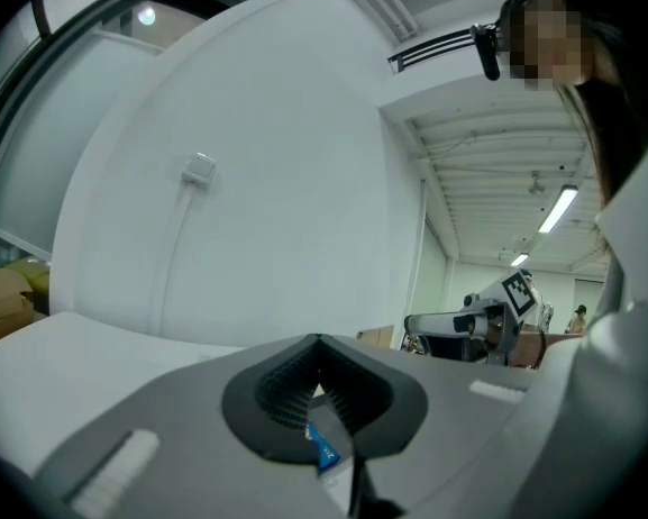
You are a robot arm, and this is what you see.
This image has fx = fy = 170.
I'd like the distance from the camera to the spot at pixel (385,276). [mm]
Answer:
1288 mm
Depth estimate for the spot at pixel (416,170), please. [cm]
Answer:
172.5 cm
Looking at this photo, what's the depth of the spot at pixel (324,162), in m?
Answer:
0.749 m
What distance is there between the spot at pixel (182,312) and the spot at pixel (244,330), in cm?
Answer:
22.7 cm
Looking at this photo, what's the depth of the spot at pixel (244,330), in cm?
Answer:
57.0 cm
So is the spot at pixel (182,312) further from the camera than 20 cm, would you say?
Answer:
yes
